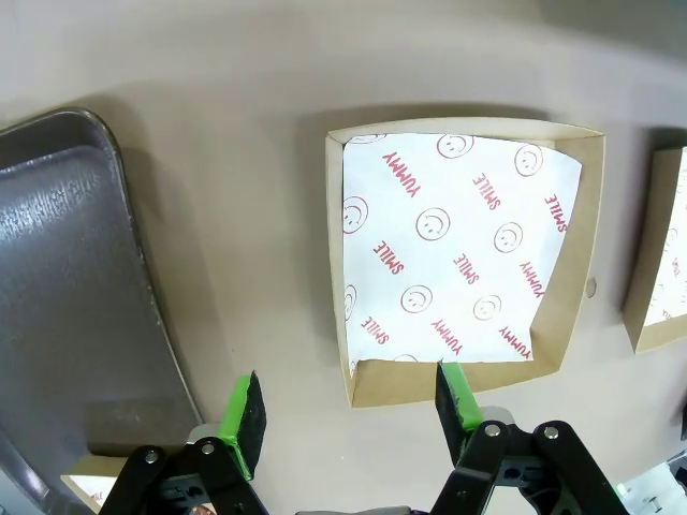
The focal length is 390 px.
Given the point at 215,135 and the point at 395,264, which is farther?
the point at 395,264

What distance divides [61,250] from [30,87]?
0.094 metres

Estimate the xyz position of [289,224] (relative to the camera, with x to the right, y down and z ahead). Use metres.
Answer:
(-0.026, -0.018, 0.185)

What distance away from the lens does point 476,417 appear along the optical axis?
0.102 meters

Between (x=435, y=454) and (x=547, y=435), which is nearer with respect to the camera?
(x=547, y=435)

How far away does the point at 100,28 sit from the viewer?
0.444 ft

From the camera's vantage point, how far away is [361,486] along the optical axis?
0.281 metres

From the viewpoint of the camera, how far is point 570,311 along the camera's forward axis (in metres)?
0.192

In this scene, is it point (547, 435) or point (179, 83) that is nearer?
point (547, 435)

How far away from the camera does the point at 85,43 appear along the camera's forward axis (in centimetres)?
13.7

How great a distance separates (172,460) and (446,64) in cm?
18.6

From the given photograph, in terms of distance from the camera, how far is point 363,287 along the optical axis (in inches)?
7.90

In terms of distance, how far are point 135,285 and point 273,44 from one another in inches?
5.56

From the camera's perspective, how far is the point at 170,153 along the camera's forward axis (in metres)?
0.166

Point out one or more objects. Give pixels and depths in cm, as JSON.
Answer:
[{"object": "empty box", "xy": [451, 246], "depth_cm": 19.5}]

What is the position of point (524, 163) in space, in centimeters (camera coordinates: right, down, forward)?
(9.2, -5.0, 17.9)

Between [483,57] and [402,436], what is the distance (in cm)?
24.3

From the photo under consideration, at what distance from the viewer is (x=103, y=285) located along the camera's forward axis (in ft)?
0.619
